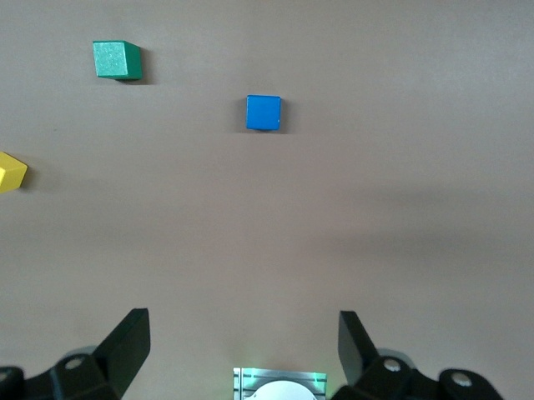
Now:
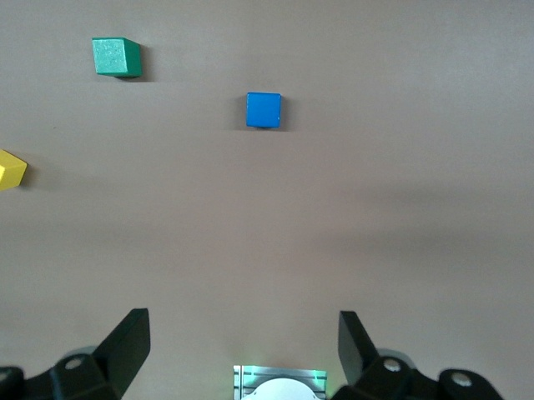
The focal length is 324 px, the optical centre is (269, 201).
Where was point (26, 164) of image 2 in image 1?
[26, 166]
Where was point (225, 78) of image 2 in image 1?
[225, 81]
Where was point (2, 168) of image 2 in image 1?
[3, 171]
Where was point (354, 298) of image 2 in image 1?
[354, 299]
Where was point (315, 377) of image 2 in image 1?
[315, 380]
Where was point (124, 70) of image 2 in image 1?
[125, 73]
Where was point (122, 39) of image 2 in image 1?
[122, 42]
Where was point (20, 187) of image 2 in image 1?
[20, 189]
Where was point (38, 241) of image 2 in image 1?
[39, 243]
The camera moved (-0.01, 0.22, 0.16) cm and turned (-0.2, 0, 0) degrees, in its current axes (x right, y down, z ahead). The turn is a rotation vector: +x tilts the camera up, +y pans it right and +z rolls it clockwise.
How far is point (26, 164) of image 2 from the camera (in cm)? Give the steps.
Same point in image 1: (26, 166)
Lens distortion: small
Corrected for the turn = (26, 166) rotated by (0.2, 0, 0) degrees = (26, 165)
Disparity in y = 165 − 164 = 1 px, too small to triangulate
Estimated depth ≈ 55.8 cm
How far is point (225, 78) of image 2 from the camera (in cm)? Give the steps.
Same point in image 1: (225, 81)
Lens distortion: small
Corrected for the turn = (225, 81) rotated by (0.2, 0, 0) degrees = (225, 80)
Disparity in y = 80 − 78 = 2 px, too small to triangulate
Estimated depth ≈ 51.3 cm
